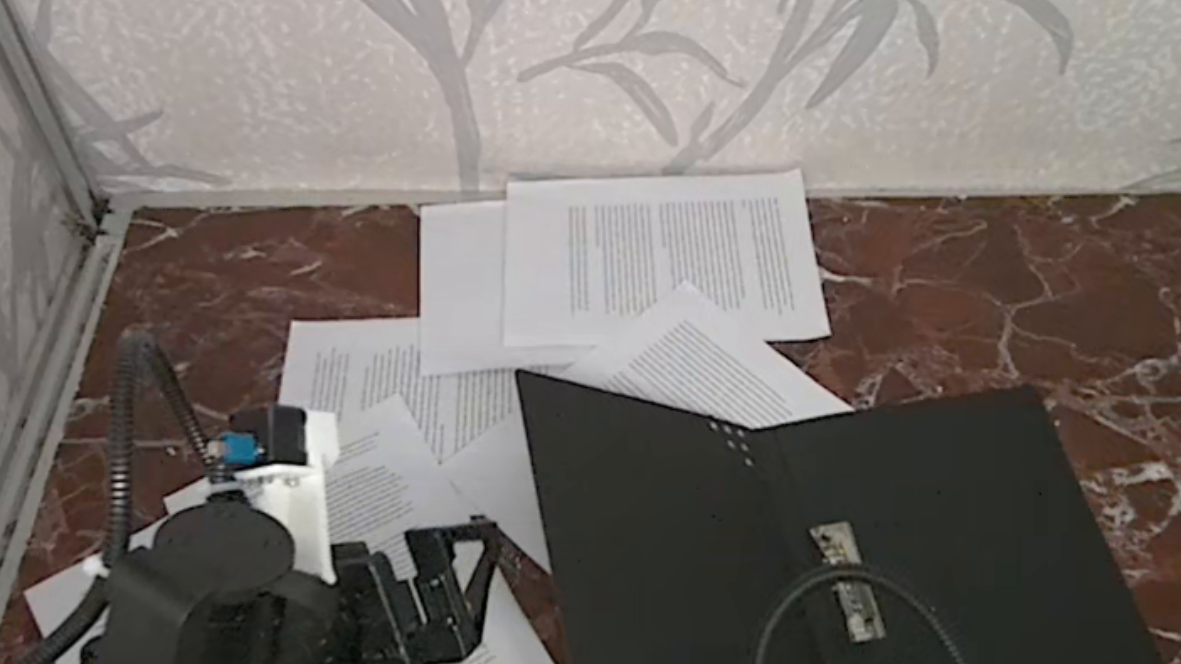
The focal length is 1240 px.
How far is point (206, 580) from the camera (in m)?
0.49
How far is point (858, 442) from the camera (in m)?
1.06
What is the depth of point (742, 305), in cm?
115.6
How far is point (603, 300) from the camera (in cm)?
115.8
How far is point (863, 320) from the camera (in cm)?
115.1
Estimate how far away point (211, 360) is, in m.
1.12
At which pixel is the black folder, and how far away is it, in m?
(934, 562), 0.996 m
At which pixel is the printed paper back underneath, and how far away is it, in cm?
(463, 251), 118.9 cm
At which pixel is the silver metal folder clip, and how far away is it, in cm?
(833, 538), 99.5 cm
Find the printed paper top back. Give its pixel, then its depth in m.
(587, 258), 1.191 m
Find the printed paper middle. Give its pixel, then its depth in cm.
(333, 370), 110.5 cm
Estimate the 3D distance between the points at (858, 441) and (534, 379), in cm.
30.0
